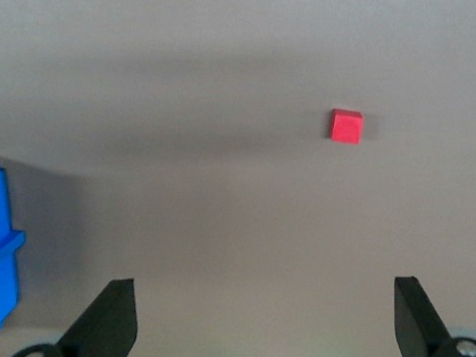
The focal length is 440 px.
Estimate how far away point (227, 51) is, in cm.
57.2
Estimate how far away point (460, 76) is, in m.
0.568
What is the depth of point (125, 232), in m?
0.650
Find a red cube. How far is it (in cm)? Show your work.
Pixel: (345, 129)
Opposite edges: (344, 142), (348, 111)
Span in pixels = √((348 - 344)² + (142 - 111)²) = 31 px
Physical span ≈ 4.1 cm
Distance = focal length × physical span / span in pixels = 440 × 4.1 / 31 = 58.2 cm
